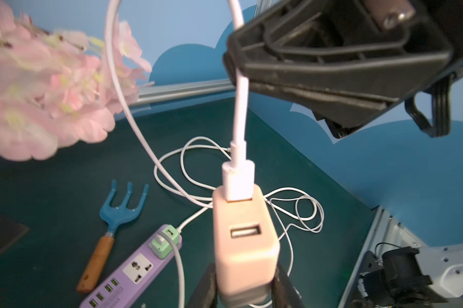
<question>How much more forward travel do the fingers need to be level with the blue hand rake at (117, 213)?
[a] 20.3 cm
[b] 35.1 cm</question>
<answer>a</answer>
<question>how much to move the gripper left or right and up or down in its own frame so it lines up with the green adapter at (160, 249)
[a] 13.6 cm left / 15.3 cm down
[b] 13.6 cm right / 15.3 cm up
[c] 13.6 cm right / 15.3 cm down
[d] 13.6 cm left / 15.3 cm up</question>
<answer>a</answer>
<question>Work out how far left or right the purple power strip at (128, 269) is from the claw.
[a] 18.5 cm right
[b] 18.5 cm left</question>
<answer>b</answer>
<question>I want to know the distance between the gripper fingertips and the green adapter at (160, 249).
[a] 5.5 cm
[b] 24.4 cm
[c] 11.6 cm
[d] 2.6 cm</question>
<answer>b</answer>
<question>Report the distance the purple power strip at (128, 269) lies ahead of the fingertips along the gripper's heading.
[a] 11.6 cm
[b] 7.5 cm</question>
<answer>a</answer>
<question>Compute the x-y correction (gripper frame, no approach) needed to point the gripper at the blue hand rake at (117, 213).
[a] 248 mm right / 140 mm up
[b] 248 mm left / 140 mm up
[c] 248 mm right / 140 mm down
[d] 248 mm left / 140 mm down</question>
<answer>d</answer>
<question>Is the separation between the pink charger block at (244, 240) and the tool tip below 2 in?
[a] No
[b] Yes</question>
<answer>b</answer>
